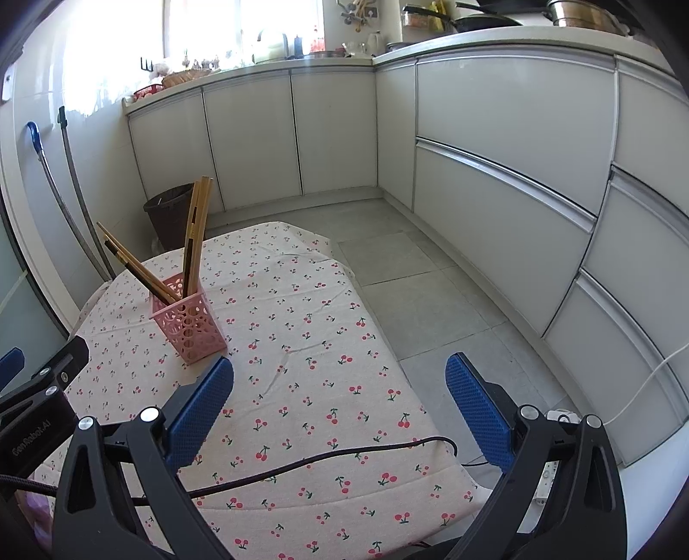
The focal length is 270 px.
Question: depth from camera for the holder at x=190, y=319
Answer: Approx. 284 millimetres.

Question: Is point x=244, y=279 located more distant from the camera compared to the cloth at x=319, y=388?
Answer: Yes.

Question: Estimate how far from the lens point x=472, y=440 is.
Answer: Approx. 426 millimetres.

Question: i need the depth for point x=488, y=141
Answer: Approx. 527 millimetres.

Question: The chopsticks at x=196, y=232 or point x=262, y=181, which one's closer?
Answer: The chopsticks at x=196, y=232.

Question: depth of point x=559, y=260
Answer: Approx. 418 millimetres.

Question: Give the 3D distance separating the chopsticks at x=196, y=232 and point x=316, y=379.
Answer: Approx. 225 millimetres.

